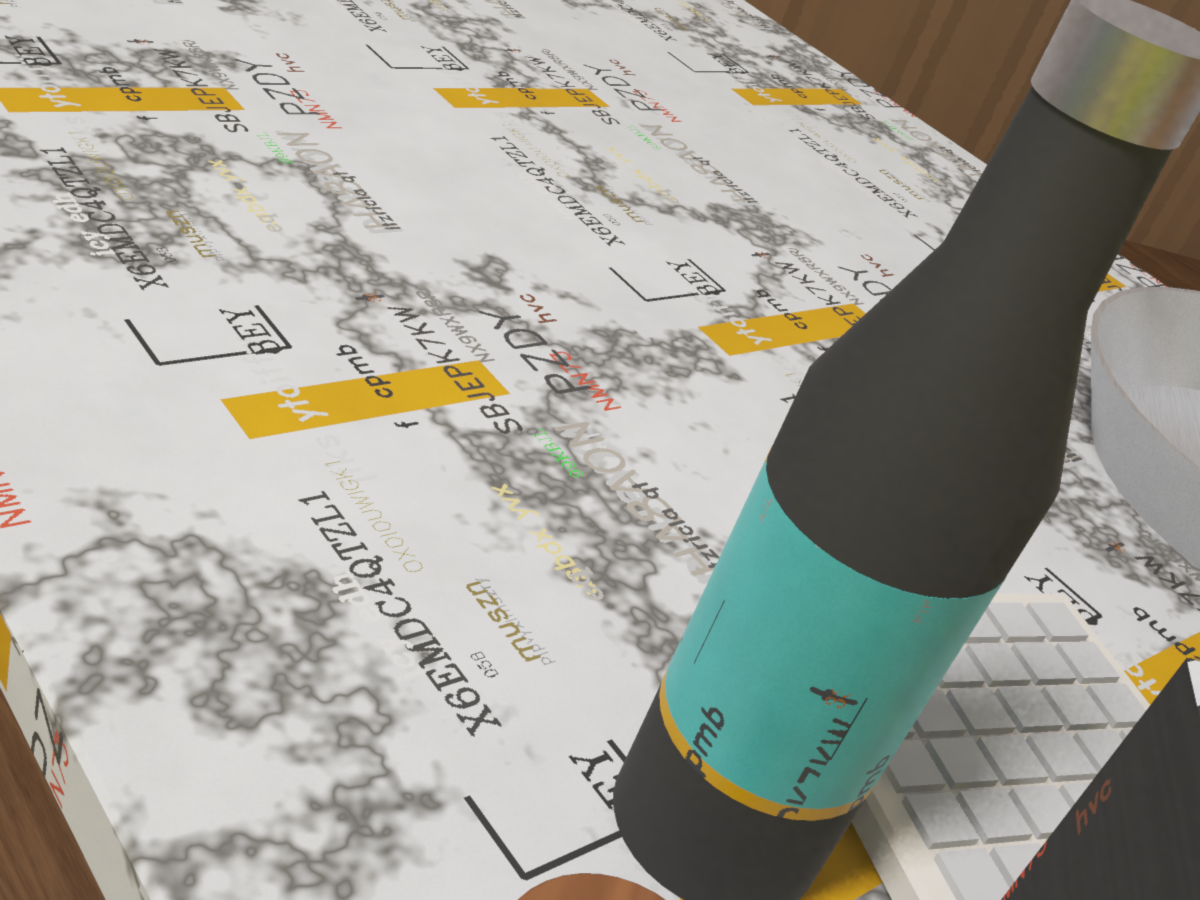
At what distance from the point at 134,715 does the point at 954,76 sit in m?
2.855

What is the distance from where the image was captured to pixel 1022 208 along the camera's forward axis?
10.24 inches

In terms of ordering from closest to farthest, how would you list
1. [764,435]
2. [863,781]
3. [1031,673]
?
[863,781] → [1031,673] → [764,435]

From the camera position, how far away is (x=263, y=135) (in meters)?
0.623

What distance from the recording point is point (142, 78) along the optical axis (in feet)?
2.071

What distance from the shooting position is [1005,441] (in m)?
0.275

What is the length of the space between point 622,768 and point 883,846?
7.5cm

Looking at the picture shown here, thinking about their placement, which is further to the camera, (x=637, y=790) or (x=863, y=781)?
(x=637, y=790)

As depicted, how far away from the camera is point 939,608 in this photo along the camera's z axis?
29.4 centimetres

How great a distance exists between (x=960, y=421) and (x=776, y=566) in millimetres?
54

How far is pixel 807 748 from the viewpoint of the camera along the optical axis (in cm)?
31.9

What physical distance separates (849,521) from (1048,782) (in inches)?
6.76

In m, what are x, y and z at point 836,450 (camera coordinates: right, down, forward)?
(0.049, 0.000, 0.285)

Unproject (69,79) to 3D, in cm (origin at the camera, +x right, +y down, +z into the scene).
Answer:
(-23.4, -16.4, 60.9)

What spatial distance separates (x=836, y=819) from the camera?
1.115 ft

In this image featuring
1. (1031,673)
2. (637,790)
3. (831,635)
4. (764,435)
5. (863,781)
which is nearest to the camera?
(831,635)

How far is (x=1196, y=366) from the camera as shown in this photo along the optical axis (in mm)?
699

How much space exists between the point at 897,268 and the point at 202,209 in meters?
0.356

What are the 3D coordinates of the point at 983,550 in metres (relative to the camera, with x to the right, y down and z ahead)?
(0.080, 0.021, 0.286)

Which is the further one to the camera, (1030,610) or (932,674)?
(1030,610)

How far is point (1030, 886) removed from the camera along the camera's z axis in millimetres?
209

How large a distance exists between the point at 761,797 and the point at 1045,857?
0.127 meters

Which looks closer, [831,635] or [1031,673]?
[831,635]
